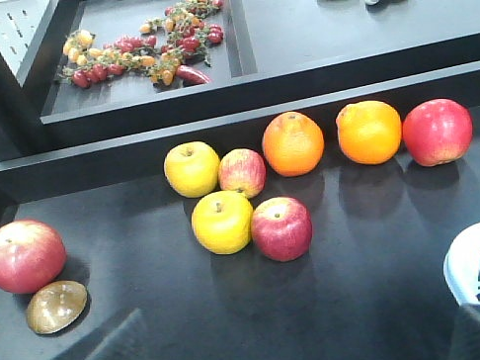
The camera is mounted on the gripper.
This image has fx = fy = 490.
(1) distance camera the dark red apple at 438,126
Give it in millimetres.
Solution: 651 millimetres
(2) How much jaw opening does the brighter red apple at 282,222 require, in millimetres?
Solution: 75 millimetres
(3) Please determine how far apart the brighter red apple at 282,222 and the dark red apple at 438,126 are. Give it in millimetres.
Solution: 249 millimetres
